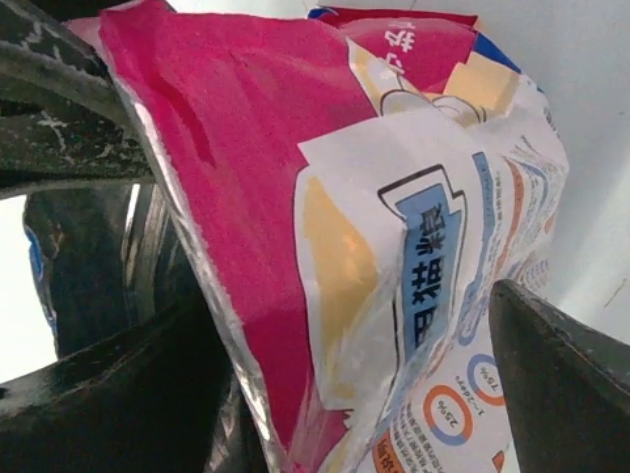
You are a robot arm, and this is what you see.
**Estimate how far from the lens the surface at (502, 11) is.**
343 mm

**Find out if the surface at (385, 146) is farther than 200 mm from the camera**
no

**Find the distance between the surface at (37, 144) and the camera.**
85 mm

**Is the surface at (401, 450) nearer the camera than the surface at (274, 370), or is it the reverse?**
the surface at (274, 370)

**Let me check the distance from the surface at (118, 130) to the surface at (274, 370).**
46 mm

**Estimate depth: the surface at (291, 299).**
98 mm

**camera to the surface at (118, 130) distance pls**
89 mm

